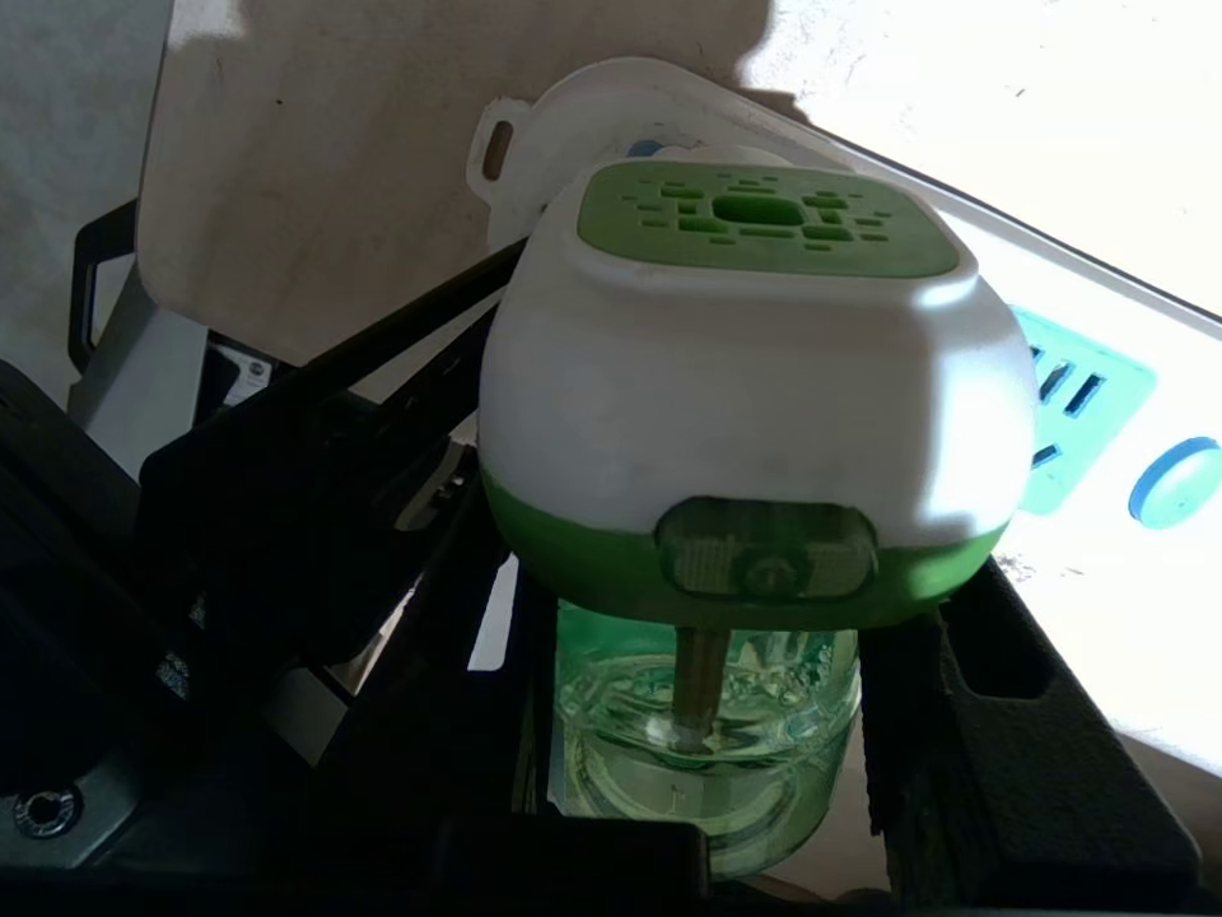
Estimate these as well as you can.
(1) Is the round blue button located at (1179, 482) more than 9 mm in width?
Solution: yes
